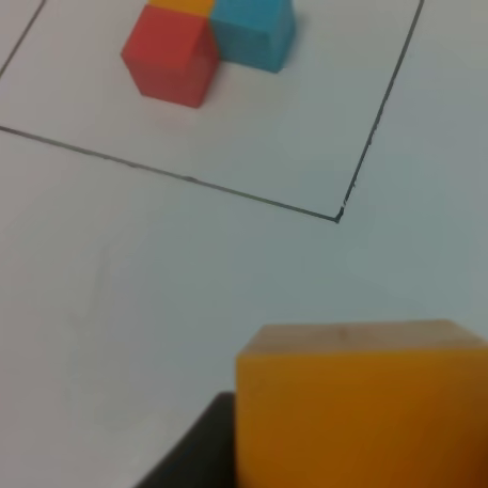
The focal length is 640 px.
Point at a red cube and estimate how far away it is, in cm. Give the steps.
Position in the image: (171, 58)
Edge pixels: (126, 44), (217, 67)
Size in the image = sqrt((217 - 126)**2 + (67 - 44)**2) = 94 px
Actual size ~ 5.8 cm
Distance from the camera = focal length * actual size / size in the image = 640 * 5.8 / 94 = 39.5 cm
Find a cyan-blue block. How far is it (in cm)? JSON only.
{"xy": [254, 31], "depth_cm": 38.3}
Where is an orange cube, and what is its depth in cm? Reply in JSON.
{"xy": [363, 416], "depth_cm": 10.1}
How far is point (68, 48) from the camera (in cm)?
42.8
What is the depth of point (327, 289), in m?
0.364
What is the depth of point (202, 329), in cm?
35.7
